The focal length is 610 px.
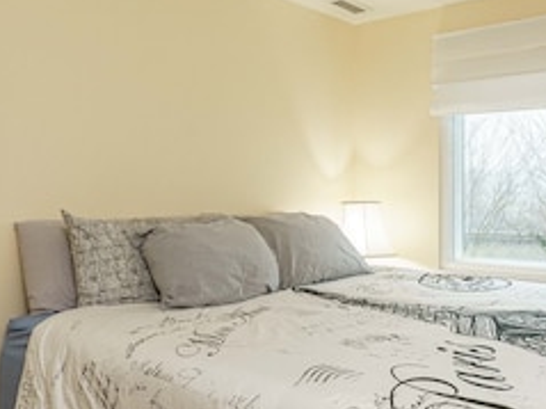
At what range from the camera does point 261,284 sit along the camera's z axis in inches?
99.0

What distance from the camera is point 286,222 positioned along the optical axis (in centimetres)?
298

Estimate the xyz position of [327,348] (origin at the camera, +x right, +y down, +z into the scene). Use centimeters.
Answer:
(16, 40, 167)

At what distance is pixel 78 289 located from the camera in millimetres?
2325

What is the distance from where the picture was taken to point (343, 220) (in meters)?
3.93

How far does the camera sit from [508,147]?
3544 mm

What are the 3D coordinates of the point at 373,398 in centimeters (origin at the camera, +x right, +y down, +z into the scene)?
(22, 42, 129)

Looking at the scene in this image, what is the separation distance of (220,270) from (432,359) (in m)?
1.07

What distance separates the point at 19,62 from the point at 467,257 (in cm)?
268

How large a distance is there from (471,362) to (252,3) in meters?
2.55

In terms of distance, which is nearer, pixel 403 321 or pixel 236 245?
pixel 403 321

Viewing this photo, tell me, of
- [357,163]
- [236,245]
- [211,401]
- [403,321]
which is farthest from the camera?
[357,163]

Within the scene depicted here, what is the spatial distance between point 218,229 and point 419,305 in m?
0.89

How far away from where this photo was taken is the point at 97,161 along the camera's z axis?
2.71m

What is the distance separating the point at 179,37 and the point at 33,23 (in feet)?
2.46

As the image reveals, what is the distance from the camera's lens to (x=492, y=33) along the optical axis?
3433mm

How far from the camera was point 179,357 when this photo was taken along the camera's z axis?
171 cm

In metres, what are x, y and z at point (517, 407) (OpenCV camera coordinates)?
(0.49, 0.41, 1.18)

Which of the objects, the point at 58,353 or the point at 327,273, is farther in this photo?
the point at 327,273

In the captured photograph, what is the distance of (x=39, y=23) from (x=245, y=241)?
120 centimetres

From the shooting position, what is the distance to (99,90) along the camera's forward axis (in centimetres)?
272

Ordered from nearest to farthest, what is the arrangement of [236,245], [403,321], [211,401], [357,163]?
[211,401] < [403,321] < [236,245] < [357,163]
